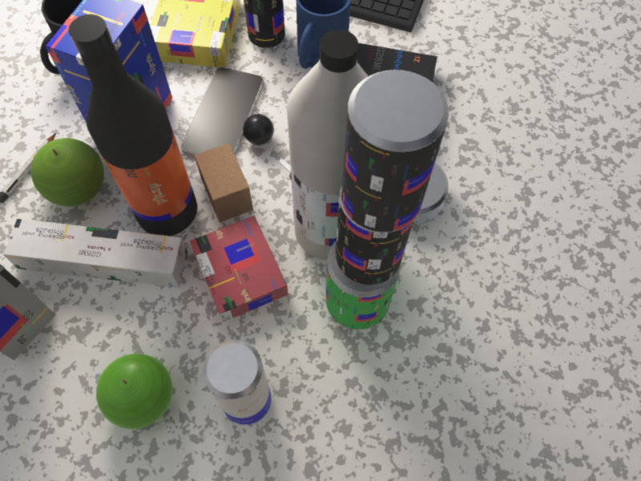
quick q: the can at column 238, row 381 farther from cam than the mug at column 318, row 26? (Y/N) Answer: N.
How far away does the ball at column 258, row 129 sit from the point where this was shot? A rough figure will do. Answer: 79 centimeters.
Distance, the phone at column 223, row 111 to the can at column 238, row 381? A rough figure will do. Answer: 41 centimeters.
What's the 3D distance the mug at column 318, row 26 to the spot at column 568, row 405? A rough figure will do. Answer: 54 centimeters.
Nearer to camera: the spot at column 568, row 405, or the phone at column 223, row 111? Answer: The spot at column 568, row 405.
Depth of the spot at column 499, row 418 from the viewer? A rough figure will do. Answer: 67 centimeters.
Which is farther from the spot the photo was taken from, the spot at column 285, row 261 or the spot at column 399, row 139? Answer: The spot at column 285, row 261.
The ball at column 258, row 129 to the spot at column 370, row 63, how far? A rough figure will do. Answer: 18 centimeters.
